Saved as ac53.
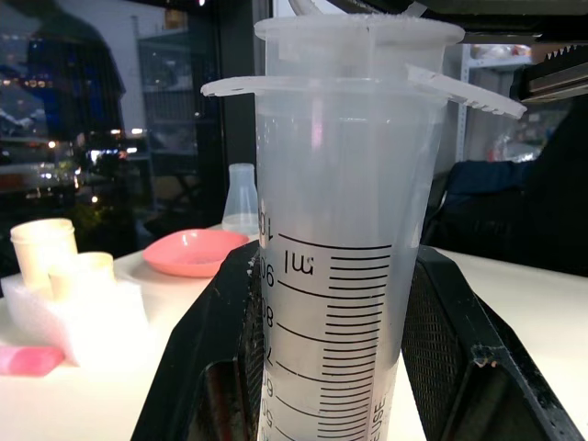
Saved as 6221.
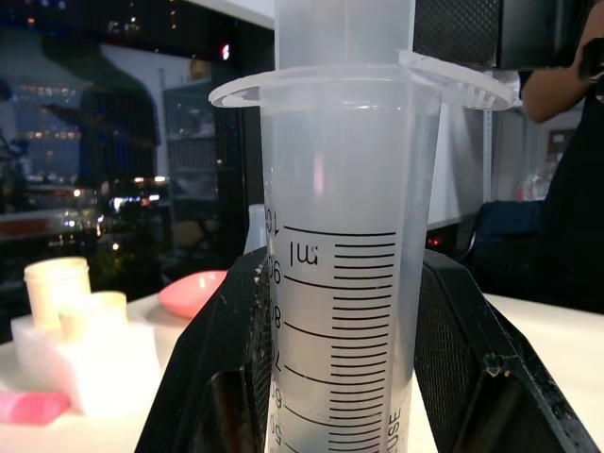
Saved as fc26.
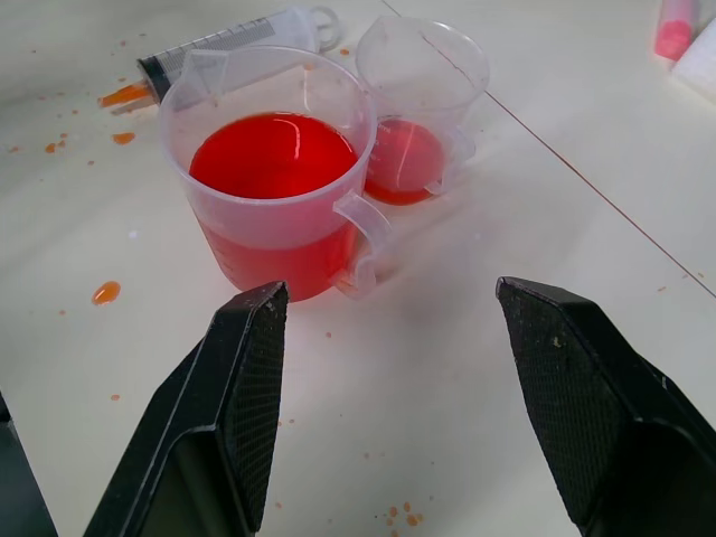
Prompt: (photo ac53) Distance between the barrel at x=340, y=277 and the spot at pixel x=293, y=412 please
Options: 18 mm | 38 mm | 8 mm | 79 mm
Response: 38 mm

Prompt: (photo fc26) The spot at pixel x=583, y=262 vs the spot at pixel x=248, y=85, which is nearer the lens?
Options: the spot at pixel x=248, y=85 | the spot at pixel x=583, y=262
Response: the spot at pixel x=248, y=85

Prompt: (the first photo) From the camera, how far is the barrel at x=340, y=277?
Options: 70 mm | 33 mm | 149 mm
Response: 70 mm

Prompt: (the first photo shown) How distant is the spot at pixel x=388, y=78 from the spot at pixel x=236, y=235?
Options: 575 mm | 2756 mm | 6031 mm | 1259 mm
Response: 575 mm

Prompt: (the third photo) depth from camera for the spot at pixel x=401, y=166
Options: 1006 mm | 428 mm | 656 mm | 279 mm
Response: 279 mm

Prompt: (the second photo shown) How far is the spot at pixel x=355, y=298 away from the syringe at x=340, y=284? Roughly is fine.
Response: 4 mm

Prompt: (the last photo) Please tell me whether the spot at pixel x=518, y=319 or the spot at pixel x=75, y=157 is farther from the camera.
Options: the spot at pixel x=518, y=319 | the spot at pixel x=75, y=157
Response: the spot at pixel x=75, y=157

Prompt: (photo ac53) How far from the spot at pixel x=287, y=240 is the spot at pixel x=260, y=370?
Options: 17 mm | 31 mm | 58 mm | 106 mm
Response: 31 mm

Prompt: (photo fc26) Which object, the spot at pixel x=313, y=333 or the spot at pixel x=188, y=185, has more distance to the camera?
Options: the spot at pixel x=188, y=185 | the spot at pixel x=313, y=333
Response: the spot at pixel x=313, y=333

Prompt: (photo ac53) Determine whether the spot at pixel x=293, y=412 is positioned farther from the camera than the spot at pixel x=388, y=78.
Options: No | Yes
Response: Yes

